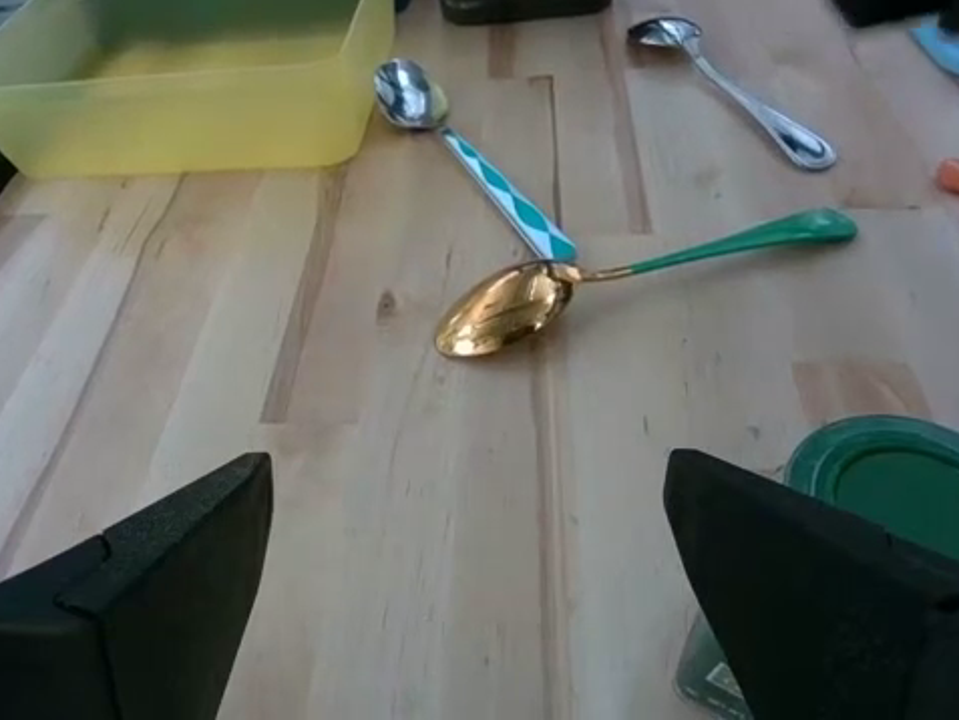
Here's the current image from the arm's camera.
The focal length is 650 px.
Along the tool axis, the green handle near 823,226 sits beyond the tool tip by 20 cm.
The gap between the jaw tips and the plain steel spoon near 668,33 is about 41 cm.
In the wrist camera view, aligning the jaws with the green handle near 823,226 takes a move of 17 cm right and 1 cm up.
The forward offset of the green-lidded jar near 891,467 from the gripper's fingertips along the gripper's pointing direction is 1 cm.
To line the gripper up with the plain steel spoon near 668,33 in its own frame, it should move 15 cm right and 11 cm up.
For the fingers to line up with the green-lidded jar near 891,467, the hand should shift 8 cm right.
